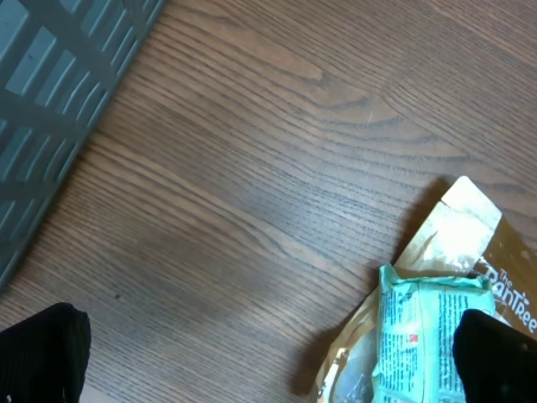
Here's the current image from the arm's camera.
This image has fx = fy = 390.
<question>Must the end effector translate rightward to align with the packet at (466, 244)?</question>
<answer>yes</answer>
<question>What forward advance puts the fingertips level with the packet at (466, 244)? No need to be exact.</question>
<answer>6 inches</answer>
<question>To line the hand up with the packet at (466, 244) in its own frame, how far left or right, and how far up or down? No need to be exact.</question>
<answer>right: 5 inches, down: 3 inches</answer>
